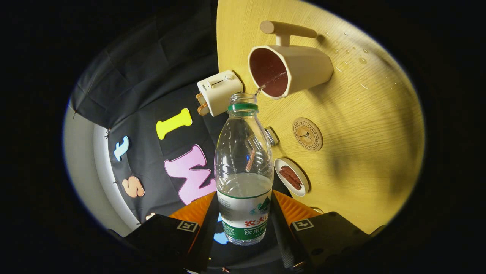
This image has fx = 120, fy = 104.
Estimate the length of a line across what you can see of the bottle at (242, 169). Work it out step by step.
Actual span ≈ 5.5 cm
Edge pixels: (214, 169), (273, 169)
Apparent span = 273 - 214 = 59 px
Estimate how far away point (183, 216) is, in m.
0.079
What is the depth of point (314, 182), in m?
0.325
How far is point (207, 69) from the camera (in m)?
0.780
